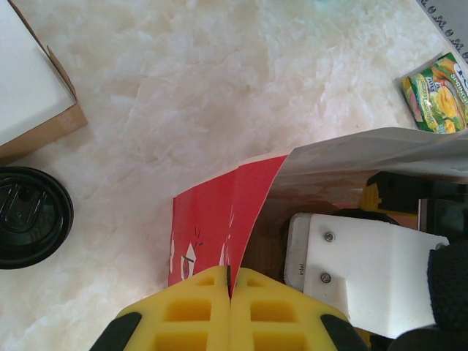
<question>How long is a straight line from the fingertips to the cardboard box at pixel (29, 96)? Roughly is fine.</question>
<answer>10 in.</answer>
